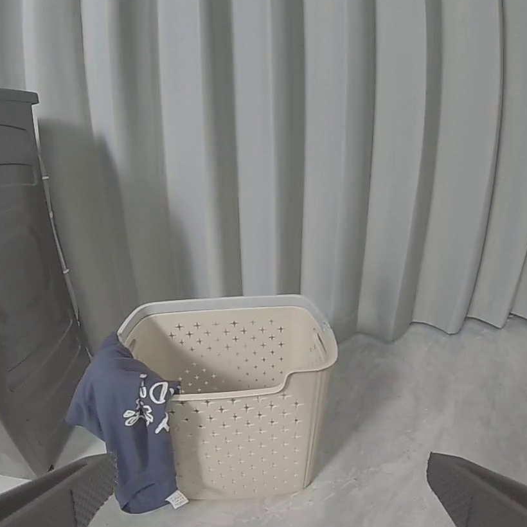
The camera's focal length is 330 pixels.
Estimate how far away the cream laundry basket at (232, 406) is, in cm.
69.5
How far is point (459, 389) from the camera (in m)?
0.896
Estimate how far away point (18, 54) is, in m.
0.721
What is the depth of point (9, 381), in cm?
56.6
